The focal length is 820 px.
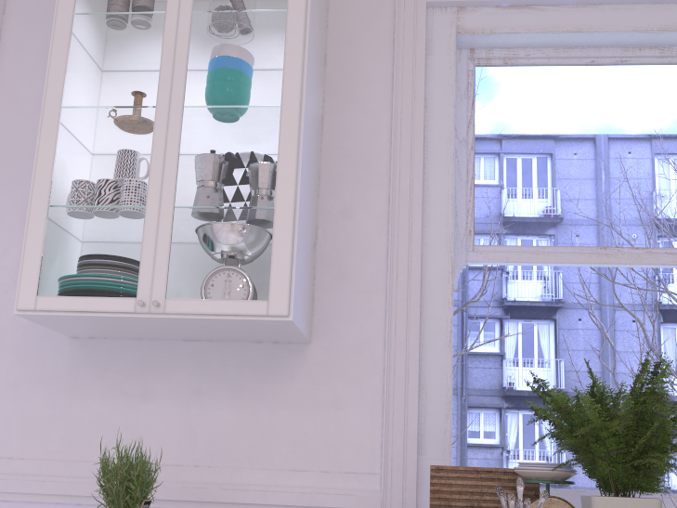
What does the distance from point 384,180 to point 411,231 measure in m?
0.21

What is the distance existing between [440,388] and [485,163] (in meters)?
0.84

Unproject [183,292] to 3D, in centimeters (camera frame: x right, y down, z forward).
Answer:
(-44, 11, 235)

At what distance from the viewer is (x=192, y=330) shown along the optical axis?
253cm

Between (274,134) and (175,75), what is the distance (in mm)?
374

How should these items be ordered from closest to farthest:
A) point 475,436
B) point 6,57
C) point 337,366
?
point 337,366, point 6,57, point 475,436

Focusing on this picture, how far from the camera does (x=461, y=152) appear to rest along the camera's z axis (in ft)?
9.67

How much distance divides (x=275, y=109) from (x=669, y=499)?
1677 mm

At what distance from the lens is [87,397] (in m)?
2.71

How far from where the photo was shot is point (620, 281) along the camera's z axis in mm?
5970

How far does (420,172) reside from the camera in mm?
2801

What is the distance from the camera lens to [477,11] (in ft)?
9.78

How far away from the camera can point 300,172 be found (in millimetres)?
2429

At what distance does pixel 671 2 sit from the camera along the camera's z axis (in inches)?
115

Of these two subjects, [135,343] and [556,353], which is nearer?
[135,343]

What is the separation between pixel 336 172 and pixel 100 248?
847 millimetres

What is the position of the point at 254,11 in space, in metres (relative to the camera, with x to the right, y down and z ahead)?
(-0.26, -0.75, 2.58)

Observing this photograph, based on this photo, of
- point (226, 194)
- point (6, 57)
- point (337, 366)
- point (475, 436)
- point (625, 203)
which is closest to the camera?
point (226, 194)

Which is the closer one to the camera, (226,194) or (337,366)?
(226,194)

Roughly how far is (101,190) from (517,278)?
13.6 feet

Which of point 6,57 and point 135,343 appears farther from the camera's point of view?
point 6,57

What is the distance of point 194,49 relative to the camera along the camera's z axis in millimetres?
2561

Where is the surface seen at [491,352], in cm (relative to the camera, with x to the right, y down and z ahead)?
(111, 71, 593)
